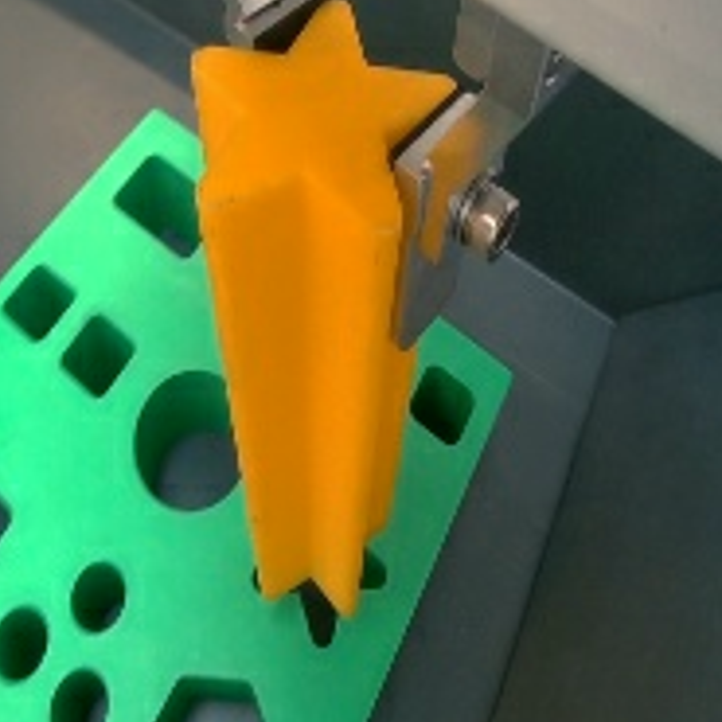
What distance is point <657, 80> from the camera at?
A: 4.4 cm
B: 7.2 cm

B

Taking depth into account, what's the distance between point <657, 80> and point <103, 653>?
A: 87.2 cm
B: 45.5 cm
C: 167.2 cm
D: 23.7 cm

D

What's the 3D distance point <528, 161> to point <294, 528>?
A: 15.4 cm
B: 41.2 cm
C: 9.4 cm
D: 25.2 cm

D

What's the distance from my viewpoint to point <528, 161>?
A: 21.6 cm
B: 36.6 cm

B

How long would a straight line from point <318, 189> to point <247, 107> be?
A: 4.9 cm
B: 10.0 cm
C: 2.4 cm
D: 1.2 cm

C

